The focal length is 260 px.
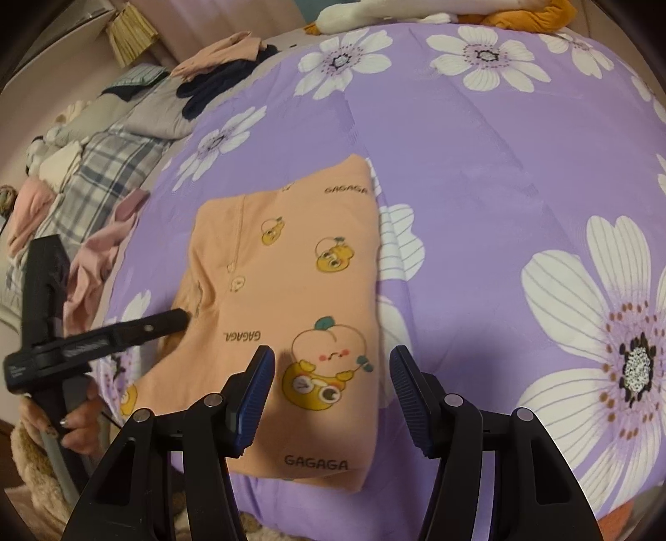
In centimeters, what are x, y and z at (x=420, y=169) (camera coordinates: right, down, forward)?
(8.2, -10.8, 21.2)

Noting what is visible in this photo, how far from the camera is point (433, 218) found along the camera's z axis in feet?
0.602

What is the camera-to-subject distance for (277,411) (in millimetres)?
119

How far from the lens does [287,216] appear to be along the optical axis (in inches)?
7.34

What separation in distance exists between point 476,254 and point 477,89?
0.289 meters

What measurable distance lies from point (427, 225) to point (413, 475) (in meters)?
0.172

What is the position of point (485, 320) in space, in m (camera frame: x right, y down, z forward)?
(0.094, 0.021, 0.138)

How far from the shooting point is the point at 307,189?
0.194 meters

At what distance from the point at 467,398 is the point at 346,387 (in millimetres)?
72

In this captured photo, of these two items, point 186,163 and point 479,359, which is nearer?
point 479,359

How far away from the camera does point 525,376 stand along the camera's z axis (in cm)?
11.2

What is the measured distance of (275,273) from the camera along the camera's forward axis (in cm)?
16.3

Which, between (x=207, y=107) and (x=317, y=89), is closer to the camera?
(x=317, y=89)

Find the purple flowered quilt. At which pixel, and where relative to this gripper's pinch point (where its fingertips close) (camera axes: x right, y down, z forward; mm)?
(479,167), offset (133, -145, 60)

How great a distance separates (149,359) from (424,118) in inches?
16.84

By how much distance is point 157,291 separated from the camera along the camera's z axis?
0.285 m

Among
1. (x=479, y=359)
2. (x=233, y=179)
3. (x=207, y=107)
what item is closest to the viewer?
(x=479, y=359)

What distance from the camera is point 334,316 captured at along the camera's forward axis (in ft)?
0.452
